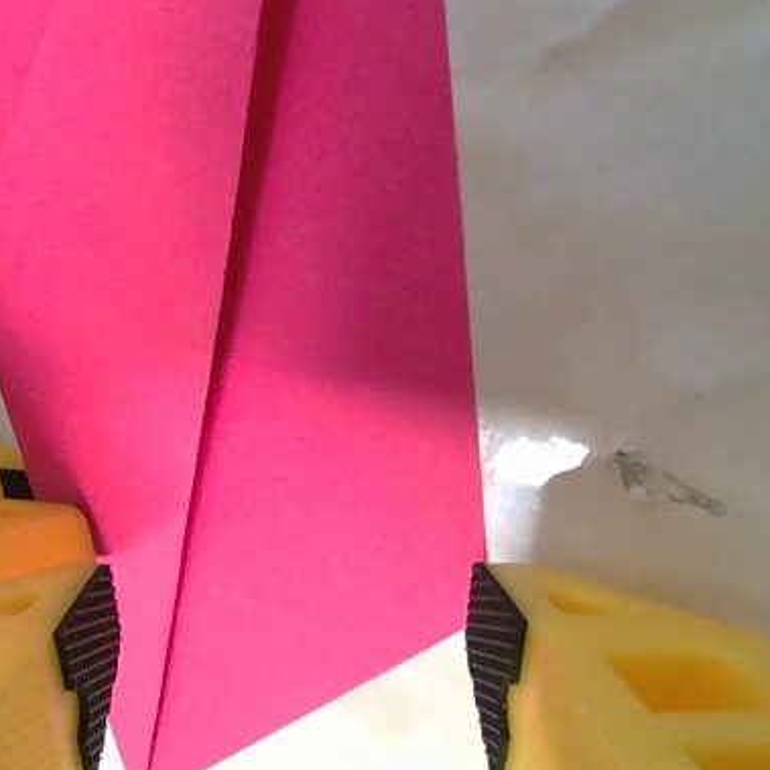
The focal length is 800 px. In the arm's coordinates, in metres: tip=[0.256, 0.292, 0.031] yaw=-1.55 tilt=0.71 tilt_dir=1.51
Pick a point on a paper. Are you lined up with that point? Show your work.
Paper: at (218, 173)
Spot straight below the gripper: (394, 514)
Gap right in the picture ≈ -0.028 m
Gap up in the picture ≈ 0.044 m
Picture right, in the arm's axes = (cos(yaw), sin(yaw)) = (cos(-1.55), sin(-1.55)) = (0.021, -1.000)
Picture up, in the arm's axes = (-sin(yaw), cos(yaw)) = (1.000, 0.021)
Move = gap right × picture right + gap up × picture up = -0.028 × (0.021, -1.000) + 0.044 × (1.000, 0.021) = (0.043, 0.029) m
Target = tip + move = (0.256, 0.292) + (0.043, 0.029) = (0.299, 0.321) m
Length of the move = √(0.043² + 0.029²) = 0.052 m
Lined up (within 0.02 m)? 0.052 ≥ 0.02, so no
